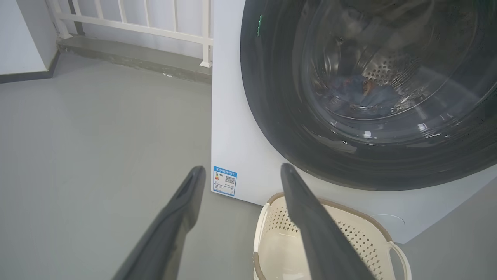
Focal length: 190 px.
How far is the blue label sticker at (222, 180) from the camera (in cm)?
50.4
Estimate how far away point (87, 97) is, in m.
0.899
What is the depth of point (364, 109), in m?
0.391
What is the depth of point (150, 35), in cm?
111.9
